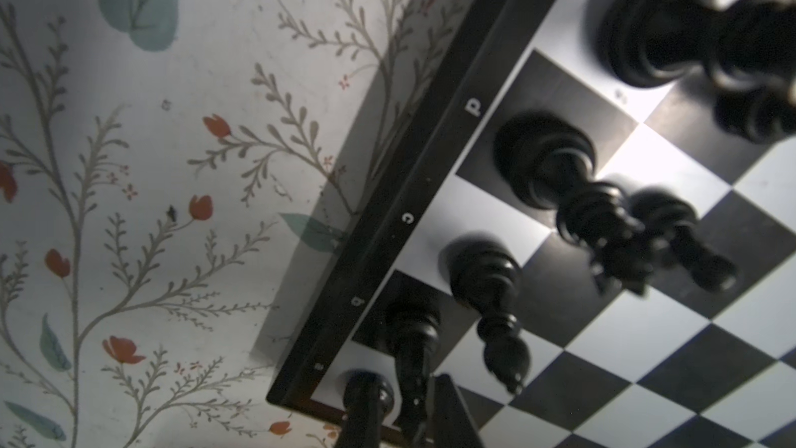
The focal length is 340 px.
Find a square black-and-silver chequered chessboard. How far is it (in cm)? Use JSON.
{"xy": [691, 394], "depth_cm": 12.1}
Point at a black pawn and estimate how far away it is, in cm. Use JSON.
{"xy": [668, 216], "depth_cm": 8.4}
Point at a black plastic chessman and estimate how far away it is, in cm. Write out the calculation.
Pixel: (483, 269)
Endpoints: (480, 241), (500, 382)
Apparent size = √((500 - 480)² + (382 - 241)²) = 142 px
Physical size ≈ 3.4 cm
Depth = focal length · physical size / apparent size = 340 · 3.4 / 142 = 8.1 cm
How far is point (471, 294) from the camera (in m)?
0.09
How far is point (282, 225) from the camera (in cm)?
11.2
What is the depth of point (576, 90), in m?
0.08
